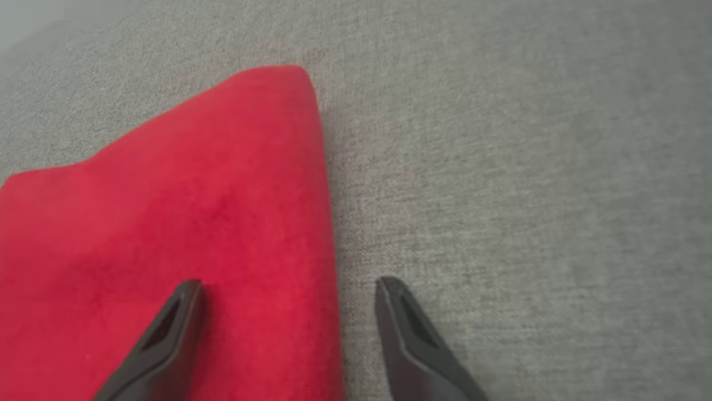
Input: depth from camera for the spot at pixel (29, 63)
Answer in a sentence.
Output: The distance between the lens and the spot at pixel (29, 63) is 279 millimeters.
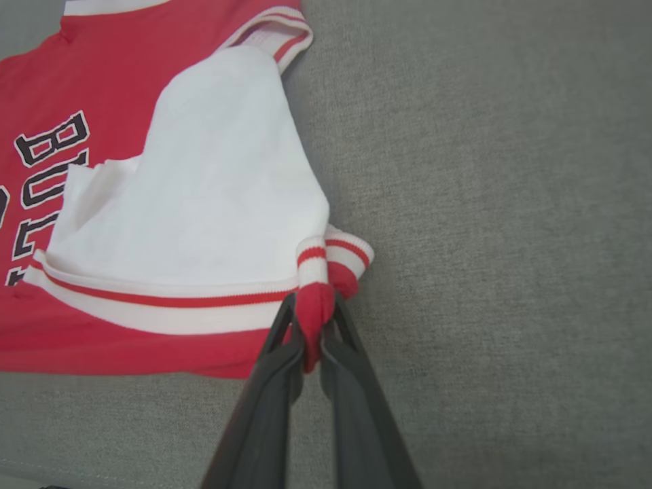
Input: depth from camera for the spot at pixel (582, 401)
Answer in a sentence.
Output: The distance between the lens and the spot at pixel (582, 401) is 104 millimeters.
